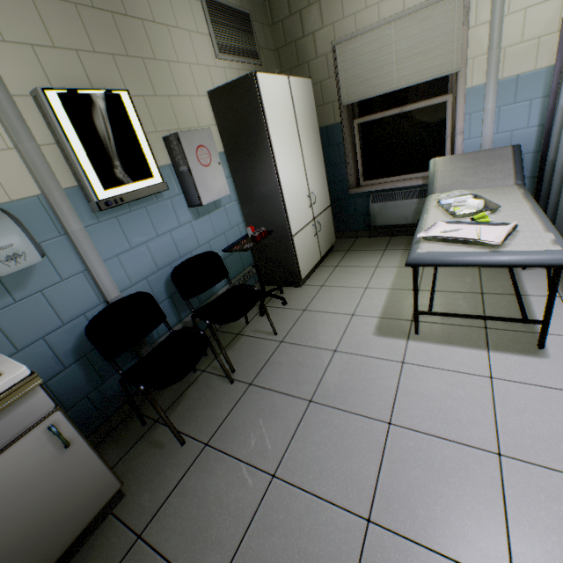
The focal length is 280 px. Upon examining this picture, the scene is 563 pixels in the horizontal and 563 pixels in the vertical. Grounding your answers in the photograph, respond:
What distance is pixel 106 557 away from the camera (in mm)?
1350

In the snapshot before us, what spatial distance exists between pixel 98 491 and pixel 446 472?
1.72 metres

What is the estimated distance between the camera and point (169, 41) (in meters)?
2.34

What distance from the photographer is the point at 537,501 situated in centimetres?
117

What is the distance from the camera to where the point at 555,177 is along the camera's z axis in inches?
92.2

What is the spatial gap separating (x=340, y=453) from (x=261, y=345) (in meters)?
1.17

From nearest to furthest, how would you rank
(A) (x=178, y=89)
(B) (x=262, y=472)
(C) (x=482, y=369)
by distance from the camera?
(B) (x=262, y=472), (C) (x=482, y=369), (A) (x=178, y=89)

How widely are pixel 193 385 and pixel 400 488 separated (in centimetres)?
159

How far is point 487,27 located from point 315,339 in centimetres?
339

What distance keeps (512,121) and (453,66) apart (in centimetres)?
84

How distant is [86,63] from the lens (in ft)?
6.00

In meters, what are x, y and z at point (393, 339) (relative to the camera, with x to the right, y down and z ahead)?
(0.88, 0.45, 2.21)

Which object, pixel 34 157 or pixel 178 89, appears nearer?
pixel 34 157

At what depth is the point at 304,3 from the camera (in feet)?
10.7

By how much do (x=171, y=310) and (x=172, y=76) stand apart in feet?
6.52

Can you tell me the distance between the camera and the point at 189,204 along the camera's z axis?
253 cm

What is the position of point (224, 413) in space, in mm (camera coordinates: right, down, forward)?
(-392, 914, 1942)

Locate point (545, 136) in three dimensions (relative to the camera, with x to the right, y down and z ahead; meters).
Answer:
(2.48, -1.36, 2.64)

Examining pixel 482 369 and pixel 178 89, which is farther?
pixel 178 89

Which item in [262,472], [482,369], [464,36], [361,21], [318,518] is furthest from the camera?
[361,21]

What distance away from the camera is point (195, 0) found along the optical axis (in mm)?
2553

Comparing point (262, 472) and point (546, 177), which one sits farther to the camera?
point (546, 177)

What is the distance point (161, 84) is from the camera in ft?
7.52
